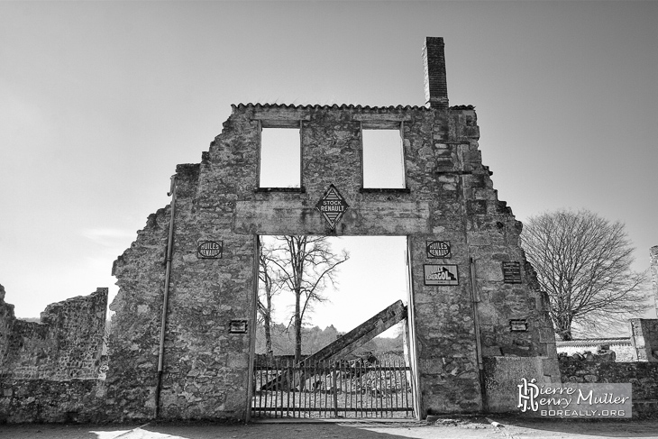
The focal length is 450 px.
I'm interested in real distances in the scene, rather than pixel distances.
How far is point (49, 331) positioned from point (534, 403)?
16701 mm

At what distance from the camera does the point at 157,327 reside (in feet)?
31.1

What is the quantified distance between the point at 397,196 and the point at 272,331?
18054 mm

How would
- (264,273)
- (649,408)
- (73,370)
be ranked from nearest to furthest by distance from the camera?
(649,408)
(73,370)
(264,273)

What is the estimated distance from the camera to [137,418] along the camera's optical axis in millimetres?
8969

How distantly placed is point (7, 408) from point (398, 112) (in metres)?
10.3

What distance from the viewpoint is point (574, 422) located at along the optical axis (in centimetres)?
903

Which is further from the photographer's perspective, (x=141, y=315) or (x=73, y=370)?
(x=73, y=370)

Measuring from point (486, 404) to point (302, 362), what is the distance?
5158 millimetres

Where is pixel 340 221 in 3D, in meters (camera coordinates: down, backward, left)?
(0.04, -10.05, -0.25)

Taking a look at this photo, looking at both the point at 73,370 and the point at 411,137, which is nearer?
the point at 411,137

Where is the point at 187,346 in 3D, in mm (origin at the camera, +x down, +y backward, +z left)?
(2637, -9375, 2946)

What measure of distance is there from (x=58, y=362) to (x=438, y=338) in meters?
15.7

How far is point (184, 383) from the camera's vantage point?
30.1ft

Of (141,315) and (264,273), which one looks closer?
(141,315)

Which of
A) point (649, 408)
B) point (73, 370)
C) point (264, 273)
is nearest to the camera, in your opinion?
point (649, 408)

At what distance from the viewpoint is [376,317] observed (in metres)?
13.3

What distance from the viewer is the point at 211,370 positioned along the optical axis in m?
9.24

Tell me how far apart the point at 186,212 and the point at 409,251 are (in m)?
5.06

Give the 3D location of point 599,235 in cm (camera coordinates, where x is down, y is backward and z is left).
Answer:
(103, -2855, -1711)

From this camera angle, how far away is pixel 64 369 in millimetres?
18062

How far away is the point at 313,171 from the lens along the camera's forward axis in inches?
406

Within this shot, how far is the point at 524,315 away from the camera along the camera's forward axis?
9711 mm
